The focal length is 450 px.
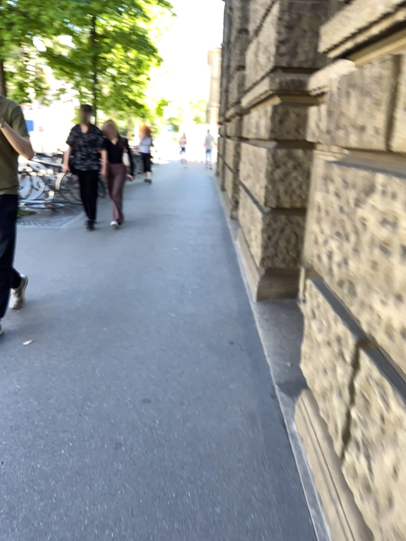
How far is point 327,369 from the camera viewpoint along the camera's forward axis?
1678 mm

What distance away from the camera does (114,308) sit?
367cm

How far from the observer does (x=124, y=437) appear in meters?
2.12

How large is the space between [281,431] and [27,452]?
1.17 m

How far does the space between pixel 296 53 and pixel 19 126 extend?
6.62 ft

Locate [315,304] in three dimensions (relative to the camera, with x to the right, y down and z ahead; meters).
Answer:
(0.46, 0.15, 1.89)

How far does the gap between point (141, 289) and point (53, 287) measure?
809 millimetres

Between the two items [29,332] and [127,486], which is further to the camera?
[29,332]

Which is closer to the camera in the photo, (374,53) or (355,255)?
(355,255)

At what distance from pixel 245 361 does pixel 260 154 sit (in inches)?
93.6

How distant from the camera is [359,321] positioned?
4.60 ft

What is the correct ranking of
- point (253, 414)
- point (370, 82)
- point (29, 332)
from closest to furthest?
point (370, 82), point (253, 414), point (29, 332)

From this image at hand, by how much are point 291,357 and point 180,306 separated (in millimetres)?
1176

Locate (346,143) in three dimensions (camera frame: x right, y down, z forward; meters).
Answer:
(0.48, -0.42, 1.53)

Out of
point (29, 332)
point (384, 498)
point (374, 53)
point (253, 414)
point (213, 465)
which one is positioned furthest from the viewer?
point (29, 332)

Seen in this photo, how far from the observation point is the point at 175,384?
2578mm

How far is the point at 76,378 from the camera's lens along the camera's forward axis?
2.62 meters

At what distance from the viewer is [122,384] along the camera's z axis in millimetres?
2566

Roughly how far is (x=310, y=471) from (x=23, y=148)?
2521 mm

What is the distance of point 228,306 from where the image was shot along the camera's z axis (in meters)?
3.75

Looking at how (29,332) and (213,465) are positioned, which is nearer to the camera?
(213,465)

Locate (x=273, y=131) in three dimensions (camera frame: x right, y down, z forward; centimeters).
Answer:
(53, -107, 352)

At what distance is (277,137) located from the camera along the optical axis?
3.52 meters
